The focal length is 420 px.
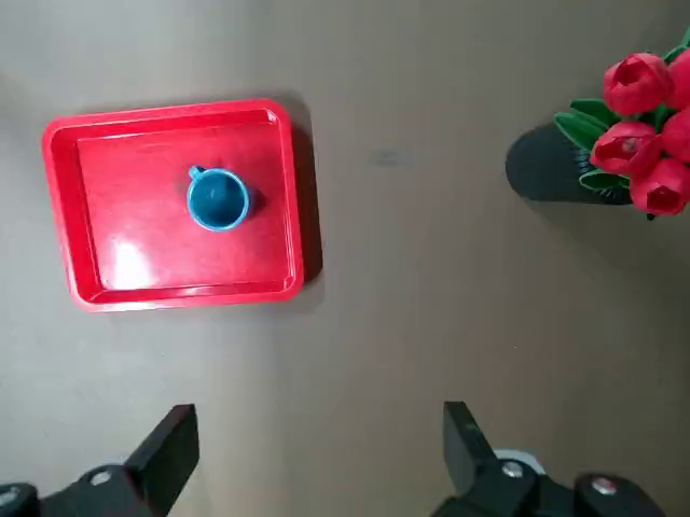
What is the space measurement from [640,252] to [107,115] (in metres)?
0.734

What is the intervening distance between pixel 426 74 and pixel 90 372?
25.56 inches

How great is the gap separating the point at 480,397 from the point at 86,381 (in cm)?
59.3

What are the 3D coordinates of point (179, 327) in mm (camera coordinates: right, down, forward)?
(-245, 100, 612)

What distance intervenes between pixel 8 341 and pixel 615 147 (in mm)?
797

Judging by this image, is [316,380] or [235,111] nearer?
[235,111]

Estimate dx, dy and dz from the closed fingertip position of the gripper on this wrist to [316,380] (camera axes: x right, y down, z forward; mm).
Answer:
(-36, 123, 460)

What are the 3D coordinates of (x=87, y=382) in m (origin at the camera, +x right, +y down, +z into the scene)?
(-0.395, 0.188, 0.633)

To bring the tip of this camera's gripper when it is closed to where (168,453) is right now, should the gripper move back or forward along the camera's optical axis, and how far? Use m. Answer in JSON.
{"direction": "back", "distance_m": 0.039}

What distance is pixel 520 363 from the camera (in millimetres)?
597

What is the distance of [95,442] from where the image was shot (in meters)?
0.649

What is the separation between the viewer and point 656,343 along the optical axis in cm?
58.4

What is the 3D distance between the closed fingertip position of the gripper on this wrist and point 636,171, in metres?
0.242

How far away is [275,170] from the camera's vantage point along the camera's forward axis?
567mm

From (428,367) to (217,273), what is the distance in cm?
33.3

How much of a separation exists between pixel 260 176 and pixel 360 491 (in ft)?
1.636

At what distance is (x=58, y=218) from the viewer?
1.848ft

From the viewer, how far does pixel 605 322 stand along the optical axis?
58.3cm

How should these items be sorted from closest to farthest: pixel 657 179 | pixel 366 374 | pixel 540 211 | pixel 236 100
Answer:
pixel 657 179
pixel 236 100
pixel 540 211
pixel 366 374

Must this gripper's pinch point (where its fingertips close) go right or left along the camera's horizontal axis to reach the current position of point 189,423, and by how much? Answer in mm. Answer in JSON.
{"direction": "left", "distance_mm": 41}

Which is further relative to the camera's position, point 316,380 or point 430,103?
point 316,380

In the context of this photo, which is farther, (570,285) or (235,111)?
(570,285)

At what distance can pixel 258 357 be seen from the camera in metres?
0.614

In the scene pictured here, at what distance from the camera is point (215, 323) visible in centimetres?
60.8

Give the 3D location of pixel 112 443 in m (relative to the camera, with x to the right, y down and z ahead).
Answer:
(-0.366, 0.287, 0.648)

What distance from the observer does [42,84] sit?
1.851 ft

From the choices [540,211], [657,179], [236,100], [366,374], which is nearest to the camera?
[657,179]
